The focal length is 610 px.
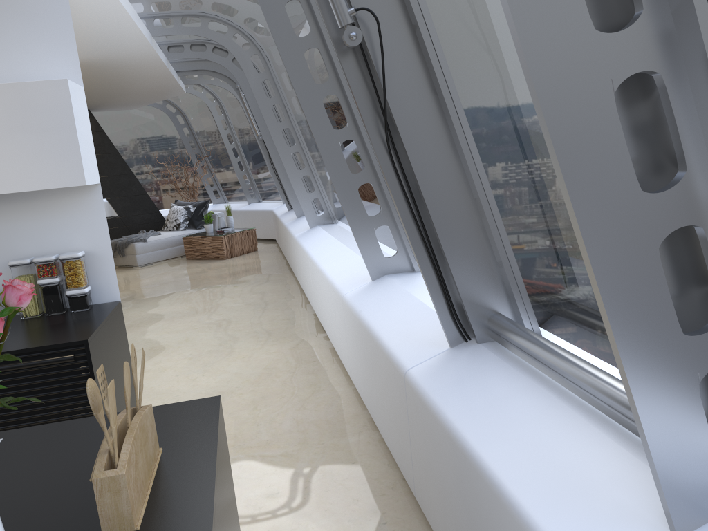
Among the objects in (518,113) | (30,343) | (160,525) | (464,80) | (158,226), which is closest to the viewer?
(160,525)

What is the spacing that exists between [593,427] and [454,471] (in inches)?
20.1

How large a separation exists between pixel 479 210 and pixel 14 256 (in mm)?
2537

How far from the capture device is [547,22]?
1.03 meters

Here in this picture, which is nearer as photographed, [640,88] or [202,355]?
[640,88]

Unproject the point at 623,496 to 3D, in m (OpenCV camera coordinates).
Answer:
(0.62, 0.54, 1.42)

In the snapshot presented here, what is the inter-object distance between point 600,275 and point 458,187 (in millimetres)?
1290

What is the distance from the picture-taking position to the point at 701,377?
1.20m

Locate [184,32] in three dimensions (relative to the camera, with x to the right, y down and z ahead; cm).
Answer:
(-189, -260, 682)

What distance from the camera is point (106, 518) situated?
1194 mm

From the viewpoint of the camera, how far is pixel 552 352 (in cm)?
200

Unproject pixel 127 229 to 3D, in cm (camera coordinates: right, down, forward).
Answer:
(-460, -74, 1245)

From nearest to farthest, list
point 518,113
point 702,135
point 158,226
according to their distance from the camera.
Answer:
point 702,135, point 518,113, point 158,226

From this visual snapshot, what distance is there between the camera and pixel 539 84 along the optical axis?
104 centimetres

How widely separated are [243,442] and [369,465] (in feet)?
2.68

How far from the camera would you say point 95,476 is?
3.89ft

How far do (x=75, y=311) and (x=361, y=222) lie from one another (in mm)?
1764

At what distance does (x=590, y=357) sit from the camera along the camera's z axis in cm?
205

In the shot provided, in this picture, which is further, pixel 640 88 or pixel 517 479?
pixel 517 479

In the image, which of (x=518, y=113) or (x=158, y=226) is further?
(x=158, y=226)

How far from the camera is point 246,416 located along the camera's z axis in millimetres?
3829

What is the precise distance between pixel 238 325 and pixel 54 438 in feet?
14.3

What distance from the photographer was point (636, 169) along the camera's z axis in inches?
47.0
